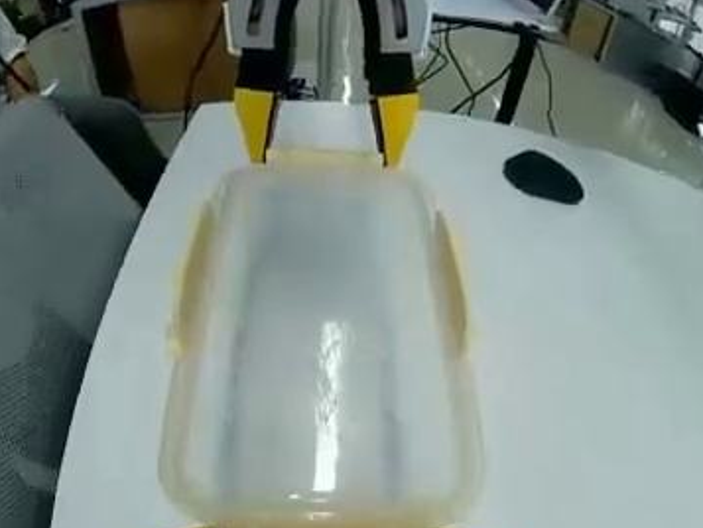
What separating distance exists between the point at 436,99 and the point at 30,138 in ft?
7.280

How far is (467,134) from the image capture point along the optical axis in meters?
0.516

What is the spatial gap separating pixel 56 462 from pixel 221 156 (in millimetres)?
349

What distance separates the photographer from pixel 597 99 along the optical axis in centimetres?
299.7

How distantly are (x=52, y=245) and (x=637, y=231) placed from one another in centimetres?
63.5

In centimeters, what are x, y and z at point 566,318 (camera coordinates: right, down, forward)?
(19.6, 4.2, 33.9)

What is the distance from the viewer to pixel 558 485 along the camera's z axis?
240 millimetres

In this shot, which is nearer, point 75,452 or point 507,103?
point 75,452

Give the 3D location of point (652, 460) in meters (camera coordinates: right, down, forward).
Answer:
(0.263, 0.151, 0.255)

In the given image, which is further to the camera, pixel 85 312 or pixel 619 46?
pixel 619 46

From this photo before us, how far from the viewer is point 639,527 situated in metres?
0.217

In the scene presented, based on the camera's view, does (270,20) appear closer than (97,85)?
Yes

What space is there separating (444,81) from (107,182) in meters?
2.426

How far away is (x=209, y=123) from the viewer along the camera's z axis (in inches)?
19.18

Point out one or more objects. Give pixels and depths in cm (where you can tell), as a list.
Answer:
- black mouse [542, 178]: 44.5 cm
- container [323, 349]

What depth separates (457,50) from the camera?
118.30 inches

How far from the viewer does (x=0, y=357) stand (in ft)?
0.702

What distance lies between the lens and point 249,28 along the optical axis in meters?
0.190
